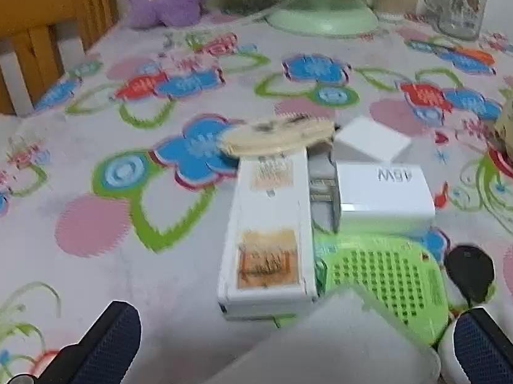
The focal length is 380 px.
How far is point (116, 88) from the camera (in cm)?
36.1
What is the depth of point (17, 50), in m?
0.55
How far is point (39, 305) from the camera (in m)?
0.17
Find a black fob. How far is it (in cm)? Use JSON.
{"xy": [470, 268], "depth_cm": 19.9}
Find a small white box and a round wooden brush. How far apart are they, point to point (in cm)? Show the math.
Small white box: pixel (371, 139), depth ~ 25.5 cm
Round wooden brush: pixel (275, 134), depth ~ 25.2 cm
Gap in the image plane ~ 6.5 cm
Depth gap = 25.5 - 25.2 = 0.3 cm
Distance = sqrt(gap in the image plane**2 + depth gap**2) = sqrt(6.5**2 + 0.3**2) = 6.5 cm
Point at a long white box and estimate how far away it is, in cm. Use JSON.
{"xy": [269, 231], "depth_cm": 18.4}
